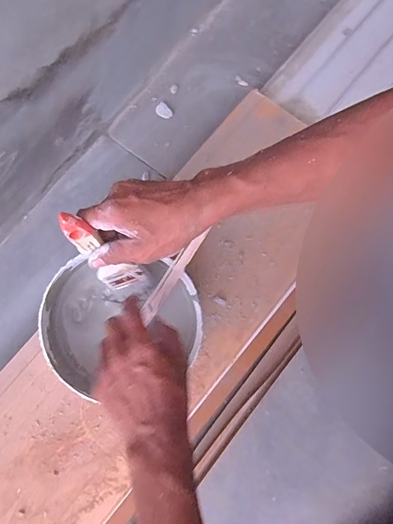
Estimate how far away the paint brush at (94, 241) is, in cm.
39.8
